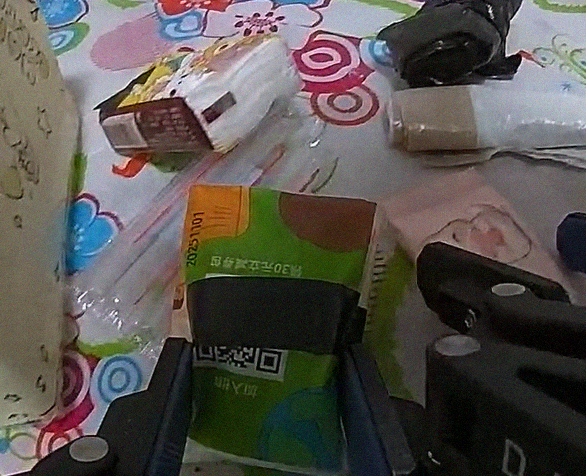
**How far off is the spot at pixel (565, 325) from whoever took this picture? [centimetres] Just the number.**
7.5

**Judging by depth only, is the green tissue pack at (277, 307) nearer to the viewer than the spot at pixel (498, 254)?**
Yes

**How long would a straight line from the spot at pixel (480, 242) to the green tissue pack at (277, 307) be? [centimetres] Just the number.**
7.9

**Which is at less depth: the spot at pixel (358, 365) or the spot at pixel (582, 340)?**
spot at pixel (582, 340)

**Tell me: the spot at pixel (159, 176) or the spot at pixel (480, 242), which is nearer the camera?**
spot at pixel (480, 242)

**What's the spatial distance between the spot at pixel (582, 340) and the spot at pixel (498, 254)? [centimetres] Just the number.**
8.7

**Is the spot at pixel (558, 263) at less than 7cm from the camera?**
No

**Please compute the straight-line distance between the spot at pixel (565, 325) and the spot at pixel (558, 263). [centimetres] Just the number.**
9.4

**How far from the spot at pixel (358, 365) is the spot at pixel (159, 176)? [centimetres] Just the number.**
12.6

